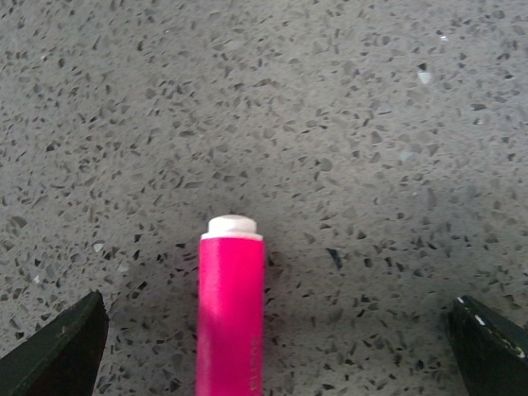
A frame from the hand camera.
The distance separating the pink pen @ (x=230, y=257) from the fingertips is 1.5 centimetres.
